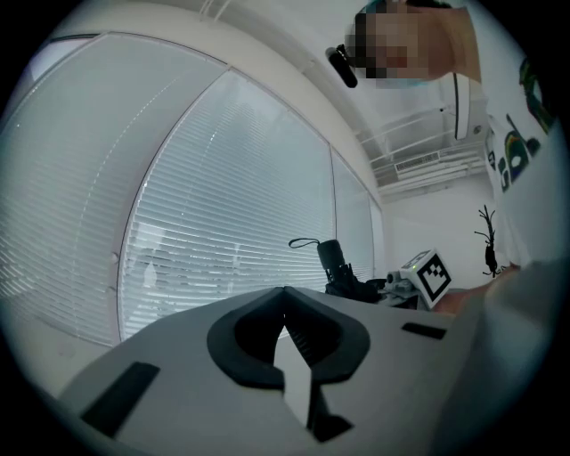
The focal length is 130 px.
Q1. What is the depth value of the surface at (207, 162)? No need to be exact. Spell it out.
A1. Forty-four centimetres

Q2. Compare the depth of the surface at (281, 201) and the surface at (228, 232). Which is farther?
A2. The surface at (281, 201)

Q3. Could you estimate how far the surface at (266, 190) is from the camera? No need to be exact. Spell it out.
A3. Sixty-one centimetres

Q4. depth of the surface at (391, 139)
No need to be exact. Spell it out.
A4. One hundred ninety-seven centimetres

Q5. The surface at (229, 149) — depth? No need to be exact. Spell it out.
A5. Fifty-one centimetres

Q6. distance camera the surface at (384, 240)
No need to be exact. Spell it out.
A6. Two hundred thirty-seven centimetres

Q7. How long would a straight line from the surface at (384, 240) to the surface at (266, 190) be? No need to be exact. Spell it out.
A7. Two hundred seventy-seven centimetres

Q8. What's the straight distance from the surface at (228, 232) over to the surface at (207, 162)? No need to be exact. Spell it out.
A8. Twenty-eight centimetres

